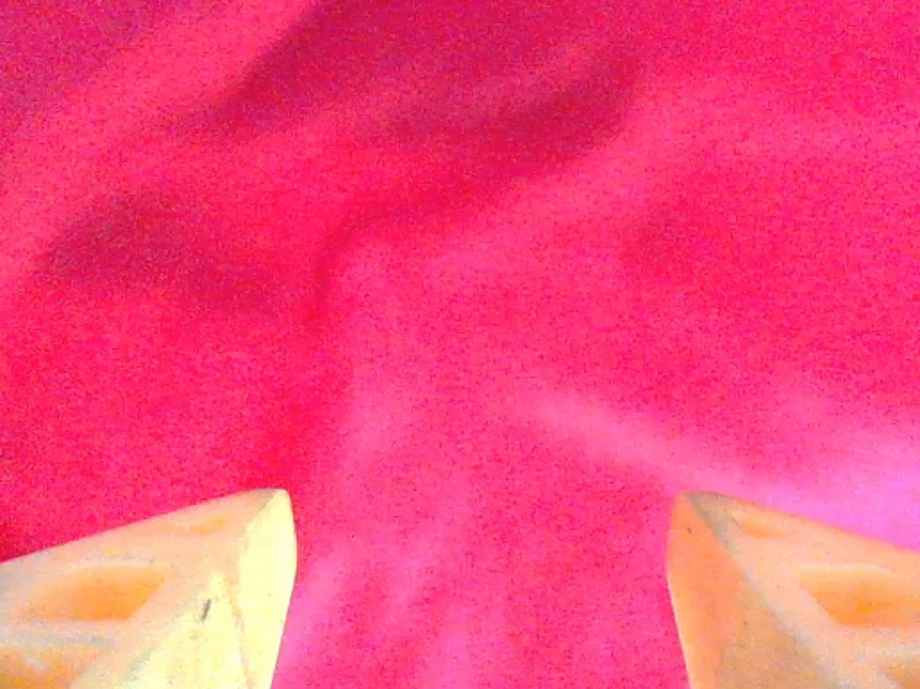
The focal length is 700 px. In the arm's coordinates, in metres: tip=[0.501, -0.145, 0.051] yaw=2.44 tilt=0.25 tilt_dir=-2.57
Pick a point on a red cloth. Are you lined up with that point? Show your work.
Red cloth: at (485, 195)
Spot straight below the gripper: (468, 386)
Gap right in the picture ≈ 0.003 m
Gap up in the picture ≈ 0.034 m
Picture right, in the arm's axes = (cos(yaw), sin(yaw)) = (cos(2.44), sin(2.44)) = (-0.764, 0.645)
Picture up, in the arm's axes = (-sin(yaw), cos(yaw)) = (-0.645, -0.764)
Move = gap right * picture right + gap up * picture up = 0.003 * (-0.764, 0.645) + 0.034 * (-0.645, -0.764) = (-0.024, -0.024) m
Goal = tip + move = (0.501, -0.145) + (-0.024, -0.024) = (0.477, -0.169) m
Length of the move = sqrt((-0.024)^2 + (-0.024)^2) = 0.034 m
Lined up (within 0.02 m)? 0.034 >= 0.02, so no
